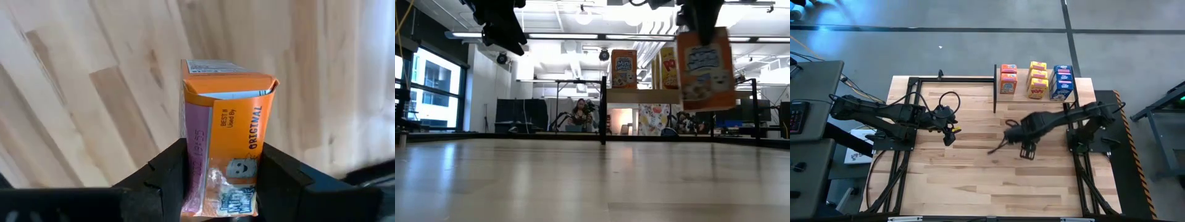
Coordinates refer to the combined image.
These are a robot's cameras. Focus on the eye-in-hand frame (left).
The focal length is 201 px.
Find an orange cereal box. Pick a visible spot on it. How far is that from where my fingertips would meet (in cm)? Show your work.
Where the fingertips would meet: pixel (220, 145), depth ≈ 10.9 cm
Orange cereal box: pixel (225, 129), depth ≈ 7.9 cm
Forward = object depth − fingertip depth = 7.9 − 10.9 = -3.0 cm
Right of the fingertips ≈ -0.1 cm
Down from the fingertips ≈ -1.1 cm
Total distance = √(forward² + right² + down²) = √((-3.0)² + (-0.1)² + (-1.1)²) = 3.2 cm
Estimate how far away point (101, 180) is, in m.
0.311
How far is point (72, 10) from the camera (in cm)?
22.4
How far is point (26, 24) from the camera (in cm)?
22.5
